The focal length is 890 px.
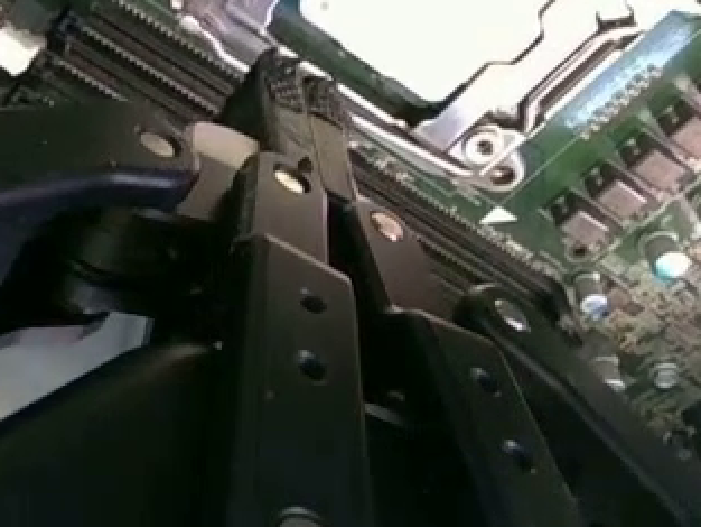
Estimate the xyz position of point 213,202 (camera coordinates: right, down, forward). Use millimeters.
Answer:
(-18, -8, 115)

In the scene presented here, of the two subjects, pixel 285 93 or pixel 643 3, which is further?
pixel 643 3

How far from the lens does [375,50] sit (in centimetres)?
17.6

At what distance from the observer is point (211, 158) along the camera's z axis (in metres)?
0.12

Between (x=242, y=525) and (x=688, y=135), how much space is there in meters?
0.16

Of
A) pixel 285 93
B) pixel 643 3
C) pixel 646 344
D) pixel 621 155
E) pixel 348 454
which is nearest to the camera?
pixel 348 454

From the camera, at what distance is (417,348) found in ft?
0.33

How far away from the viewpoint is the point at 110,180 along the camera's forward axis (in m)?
0.10

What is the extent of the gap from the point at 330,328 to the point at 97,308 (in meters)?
0.03

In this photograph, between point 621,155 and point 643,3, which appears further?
point 621,155

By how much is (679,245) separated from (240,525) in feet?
0.58

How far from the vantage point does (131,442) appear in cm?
7.4

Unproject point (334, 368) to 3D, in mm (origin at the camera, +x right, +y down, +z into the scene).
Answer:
(-2, 10, 86)

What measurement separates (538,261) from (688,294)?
40mm

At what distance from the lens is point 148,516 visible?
6.9cm

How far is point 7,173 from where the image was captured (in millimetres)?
87

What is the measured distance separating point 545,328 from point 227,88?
0.09 meters

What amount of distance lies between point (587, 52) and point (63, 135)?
0.12 meters

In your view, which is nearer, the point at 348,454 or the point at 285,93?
the point at 348,454

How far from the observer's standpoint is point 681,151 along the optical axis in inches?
8.00

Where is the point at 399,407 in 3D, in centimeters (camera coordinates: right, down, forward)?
(0.5, 1.5, 9.9)

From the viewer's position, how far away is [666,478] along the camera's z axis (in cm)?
10.6

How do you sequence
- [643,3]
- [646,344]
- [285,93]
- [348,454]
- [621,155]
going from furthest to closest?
[646,344] → [621,155] → [643,3] → [285,93] → [348,454]
